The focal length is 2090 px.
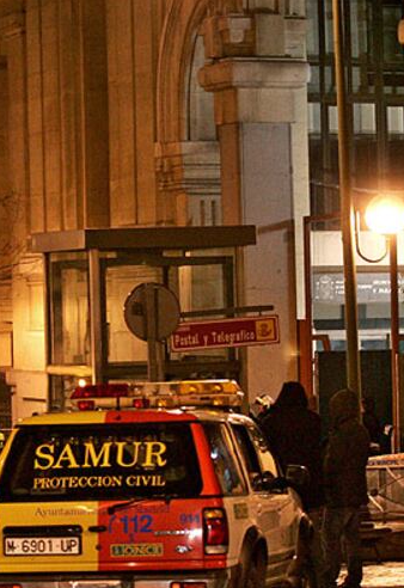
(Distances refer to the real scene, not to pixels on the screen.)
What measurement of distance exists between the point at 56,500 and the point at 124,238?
10.6 meters

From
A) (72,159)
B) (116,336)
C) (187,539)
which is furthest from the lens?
(72,159)

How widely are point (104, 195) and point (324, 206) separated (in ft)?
14.0

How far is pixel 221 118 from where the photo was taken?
3055 centimetres

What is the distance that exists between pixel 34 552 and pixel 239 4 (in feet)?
58.7

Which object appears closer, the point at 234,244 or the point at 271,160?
the point at 234,244

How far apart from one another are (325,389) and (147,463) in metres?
17.2

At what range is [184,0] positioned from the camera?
3305cm

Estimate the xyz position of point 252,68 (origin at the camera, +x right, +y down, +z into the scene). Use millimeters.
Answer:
(729, -3233, 30015)

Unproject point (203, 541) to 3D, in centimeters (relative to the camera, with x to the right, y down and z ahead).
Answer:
(1, 152, 1281)

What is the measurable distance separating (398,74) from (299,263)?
700 centimetres

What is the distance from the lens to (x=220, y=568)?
12788 millimetres

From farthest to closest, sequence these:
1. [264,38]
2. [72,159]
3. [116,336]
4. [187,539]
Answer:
[72,159], [264,38], [116,336], [187,539]

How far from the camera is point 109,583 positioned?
42.3ft

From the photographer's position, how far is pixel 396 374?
2517cm

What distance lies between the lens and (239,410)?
20.2m

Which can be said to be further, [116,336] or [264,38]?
[264,38]

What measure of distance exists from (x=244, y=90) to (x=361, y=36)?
32.3 feet

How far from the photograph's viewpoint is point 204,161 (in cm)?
3365

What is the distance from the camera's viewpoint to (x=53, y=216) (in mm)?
39903

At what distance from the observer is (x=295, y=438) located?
16.8 meters

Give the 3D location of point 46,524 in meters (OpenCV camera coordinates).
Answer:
(-0.98, 1.44, 13.09)
